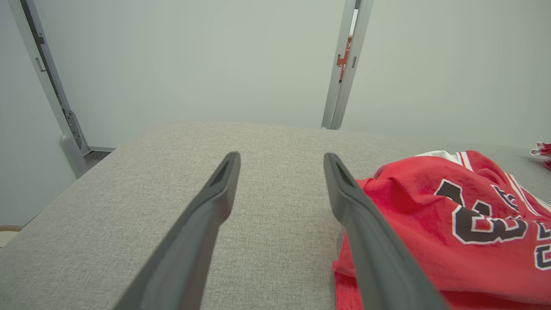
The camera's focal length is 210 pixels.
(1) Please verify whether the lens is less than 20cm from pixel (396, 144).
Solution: no
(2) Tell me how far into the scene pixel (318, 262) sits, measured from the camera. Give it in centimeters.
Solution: Approximately 20.8cm.
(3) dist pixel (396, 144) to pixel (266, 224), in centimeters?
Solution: About 34.8cm apart.
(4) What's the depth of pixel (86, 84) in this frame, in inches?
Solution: The camera is 28.7in from pixel (86, 84).
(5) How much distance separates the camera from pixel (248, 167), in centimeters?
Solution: Approximately 32.6cm.
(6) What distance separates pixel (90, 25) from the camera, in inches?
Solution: Maybe 24.9in.
